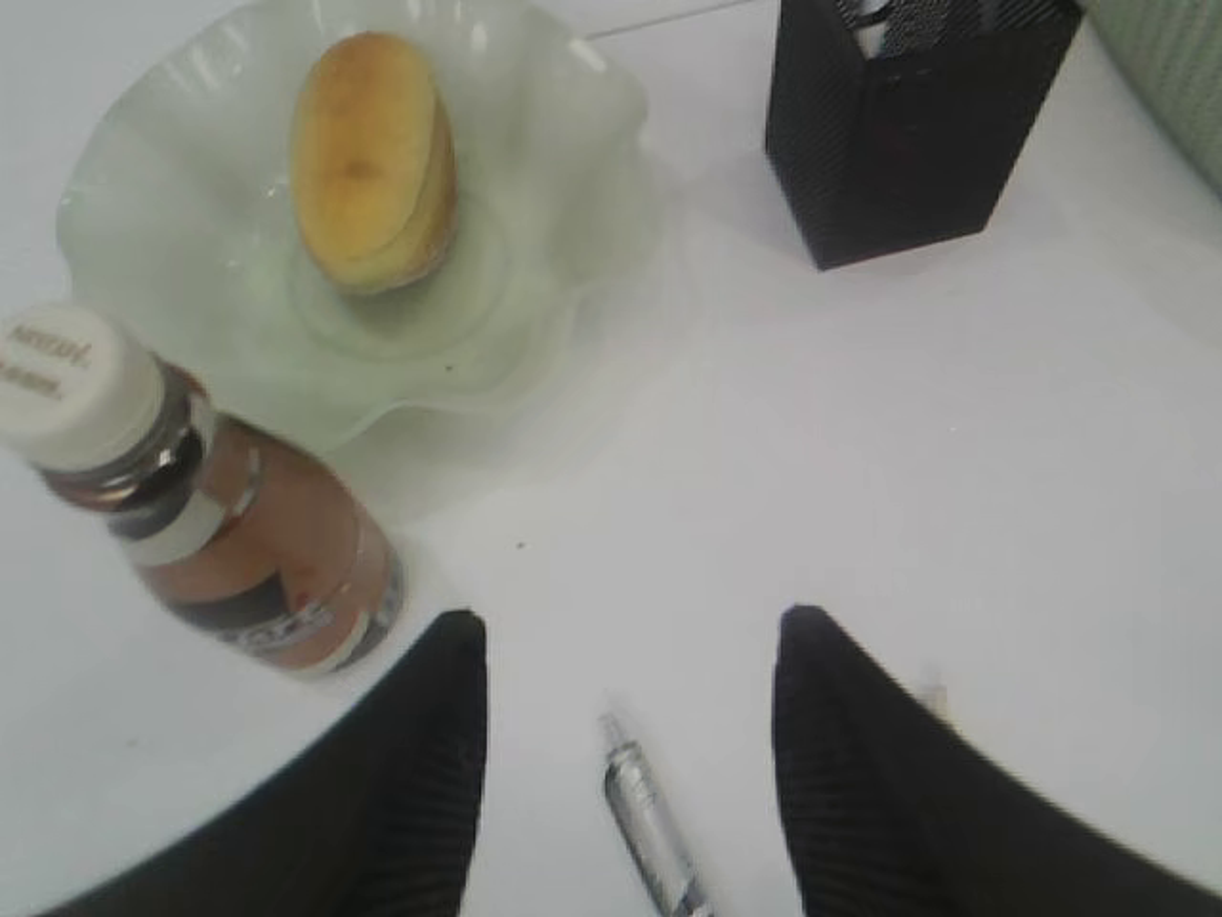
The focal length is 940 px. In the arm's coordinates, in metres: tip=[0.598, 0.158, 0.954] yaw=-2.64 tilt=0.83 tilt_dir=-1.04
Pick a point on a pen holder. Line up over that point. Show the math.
Pen holder: pixel (892, 142)
Spot straight below the gripper: (641, 803)
Offset right in the image ≈ 0.086 m
Offset up in the image ≈ 0.204 m
Image right, in the arm's axes = (cos(yaw), sin(yaw)) = (cos(-2.64), sin(-2.64)) = (-0.877, -0.481)
Image up, in the arm's axes = (-sin(yaw), cos(yaw)) = (0.481, -0.877)
Move = offset right × image right + offset up × image up = 0.086 × (-0.877, -0.481) + 0.204 × (0.481, -0.877) = (0.023, -0.220) m
New position = tip + move = (0.598, 0.158) + (0.023, -0.220) = (0.621, -0.062) m
Distance to move = √(0.023² + (-0.220)²) = 0.221 m
Lined up to begin with (within 0.02 m)? 0.221 ≥ 0.02, so no
